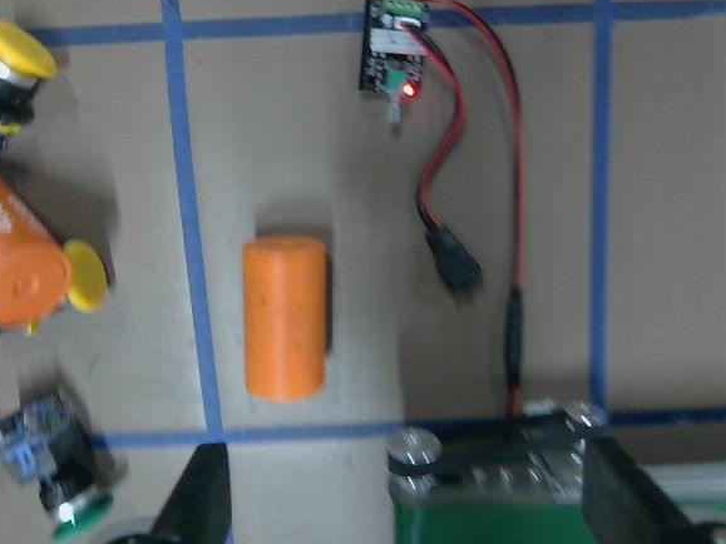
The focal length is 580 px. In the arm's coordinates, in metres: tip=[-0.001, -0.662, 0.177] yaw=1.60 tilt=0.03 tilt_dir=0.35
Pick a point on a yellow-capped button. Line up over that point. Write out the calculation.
Yellow-capped button: at (14, 45)
Spot straight below the gripper: (375, 295)
Gap right in the picture ≈ -0.184 m
Gap up in the picture ≈ 0.143 m
Picture right, in the arm's axes = (cos(yaw), sin(yaw)) = (cos(1.60), sin(1.60)) = (-0.029, 1.000)
Picture up, in the arm's axes = (-sin(yaw), cos(yaw)) = (-1.000, -0.029)
Move = gap right × picture right + gap up × picture up = -0.184 × (-0.029, 1.000) + 0.143 × (-1.000, -0.029) = (-0.138, -0.188) m
Goal = tip + move = (-0.001, -0.662) + (-0.138, -0.188) = (-0.139, -0.850) m
Length of the move = √((-0.138)² + (-0.188)²) = 0.233 m
Lined up already (within 0.02 m)? 0.233 ≥ 0.02, so no
